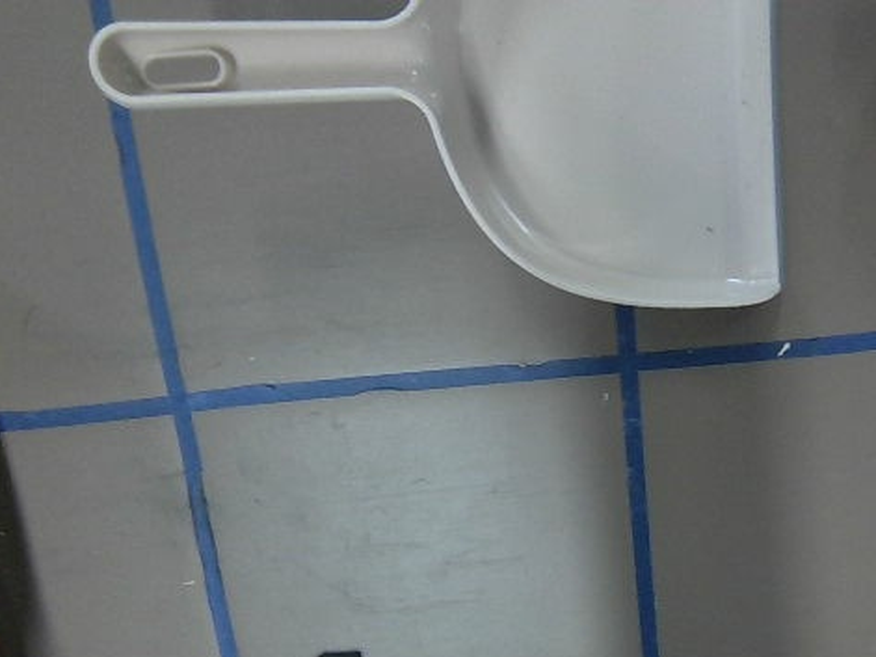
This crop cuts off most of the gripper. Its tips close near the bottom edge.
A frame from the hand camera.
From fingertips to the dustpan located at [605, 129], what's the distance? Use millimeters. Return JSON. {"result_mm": 333}
